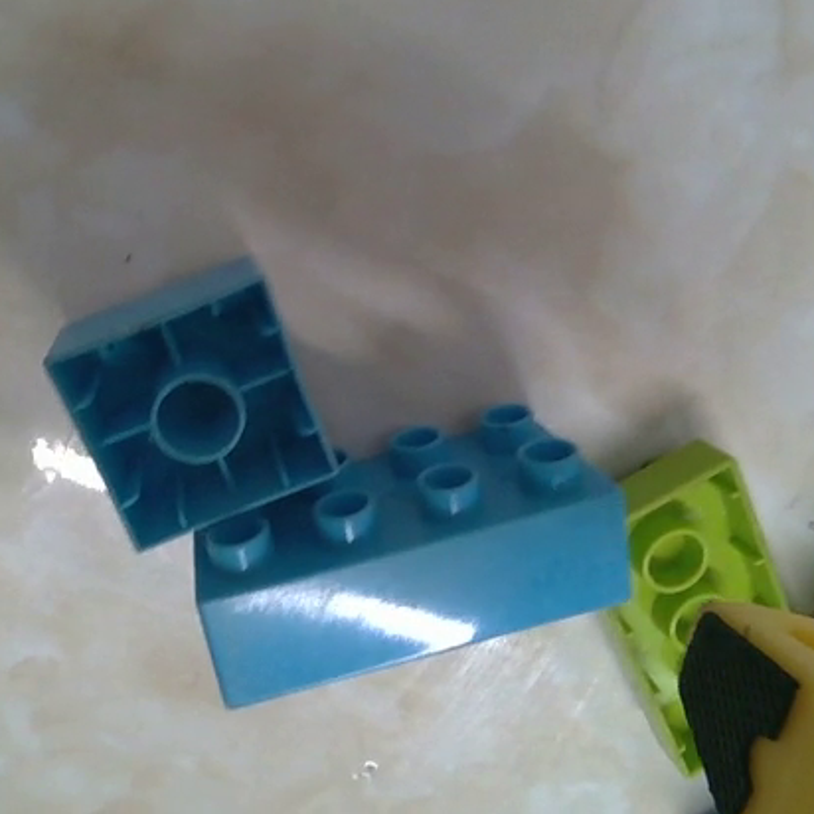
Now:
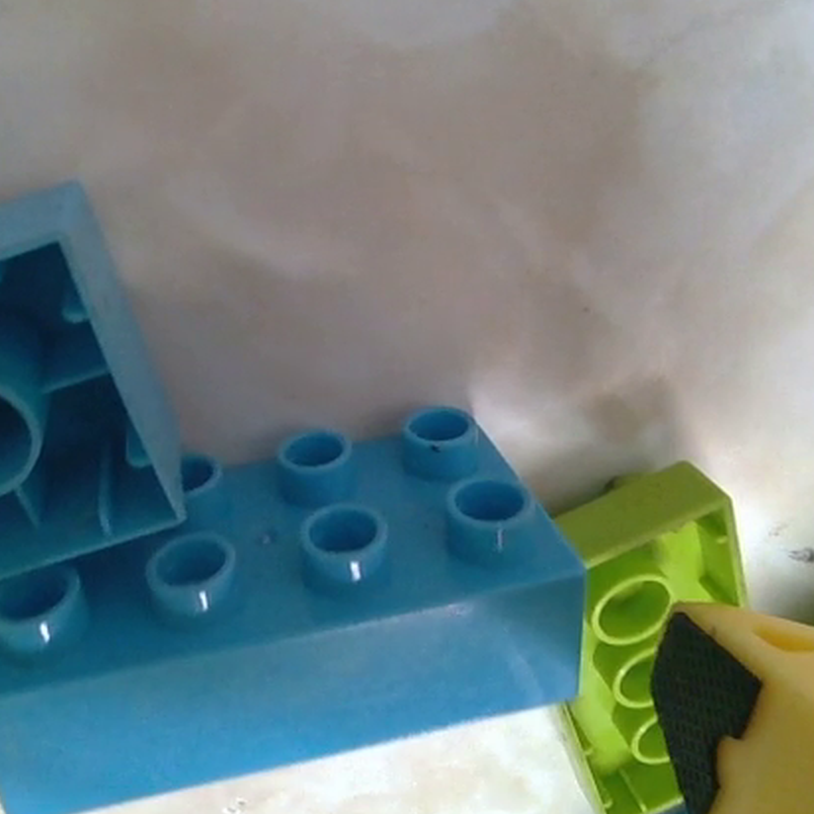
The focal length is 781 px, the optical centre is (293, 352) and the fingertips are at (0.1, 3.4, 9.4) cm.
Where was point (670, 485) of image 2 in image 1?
[689, 455]
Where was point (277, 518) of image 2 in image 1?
[394, 486]
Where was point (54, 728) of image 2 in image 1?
[256, 625]
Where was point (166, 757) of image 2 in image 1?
[334, 647]
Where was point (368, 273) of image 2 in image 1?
[446, 311]
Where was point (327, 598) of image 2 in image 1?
[439, 524]
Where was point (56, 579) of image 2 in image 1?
[251, 521]
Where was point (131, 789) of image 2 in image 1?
[311, 674]
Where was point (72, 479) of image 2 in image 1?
[250, 459]
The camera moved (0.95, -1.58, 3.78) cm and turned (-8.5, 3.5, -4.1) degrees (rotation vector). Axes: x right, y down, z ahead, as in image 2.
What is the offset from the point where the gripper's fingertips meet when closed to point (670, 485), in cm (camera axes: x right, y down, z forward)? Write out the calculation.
In image 1: (689, 455)
Lens distortion: small
Corrected for the turn = (689, 455) rotated by (8.5, -3.5, 4.1) degrees = (623, 363)
Shift in y = 363 - 485 = -122 px
Pixels from centre = 363 - 352 = 11 px
Depth = (focal length * move down - pixels from centre * move ahead) / shift = (781 * (-1.58) - 11 * 3.78) / (-122) = (-1233.98 - 41.58) / (-122) = -1275.56 / (-122) = 10.5 cm
Right of the camera = (x - centre x) * depth / focal length = (670 - 293) * 10.5 / 781 = 5.1 cm
Down from the camera = (y - centre y) * depth / focal length = (485 - 352) * 10.5 / 781 = 1.8 cm
Offset = (right, down, depth) - fingertips = (5.1, 1.8, 10.5) - (0.1, 3.4, 9.4) = (5.0, -1.6, 1.1) cm
Would closing now pinch that exact spot? no
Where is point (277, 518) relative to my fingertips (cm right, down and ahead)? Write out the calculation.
In image 1: (394, 486)
Lens distortion: small
Corrected for the turn = (394, 486) rotated by (8.5, -3.5, 4.1) degrees = (339, 374)
Shift in y = 374 - 518 = -144 px
Pixels from centre = 374 - 352 = 22 px
Depth = (focal length * move down - pixels from centre * move ahead) / shift = (781 * (-1.58) - 22 * 3.78) / (-144) = (-1233.98 - 83.16) / (-144) = -1317.14 / (-144) = 9.1 cm
Right of the camera = (x - centre x) * depth / focal length = (277 - 293) * 9.1 / 781 = -0.2 cm
Down from the camera = (y - centre y) * depth / focal length = (518 - 352) * 9.1 / 781 = 1.9 cm
Offset = (right, down, depth) - fingertips = (-0.2, 1.9, 9.1) - (0.1, 3.4, 9.4) = (-0.3, -1.5, -0.3) cm
Would closing now pinch that exact spot? maybe
